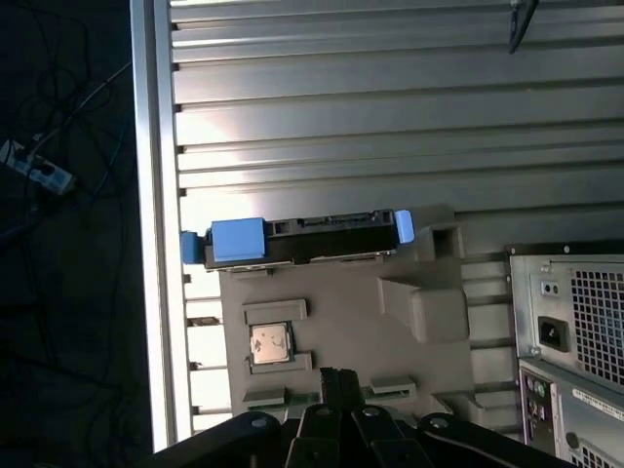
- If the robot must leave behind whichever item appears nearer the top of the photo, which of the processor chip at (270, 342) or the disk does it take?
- the processor chip
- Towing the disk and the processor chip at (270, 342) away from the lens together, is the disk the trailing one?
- yes
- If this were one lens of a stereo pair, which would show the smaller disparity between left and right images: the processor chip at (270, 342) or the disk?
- the processor chip
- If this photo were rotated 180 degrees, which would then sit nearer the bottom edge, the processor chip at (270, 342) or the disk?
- the disk
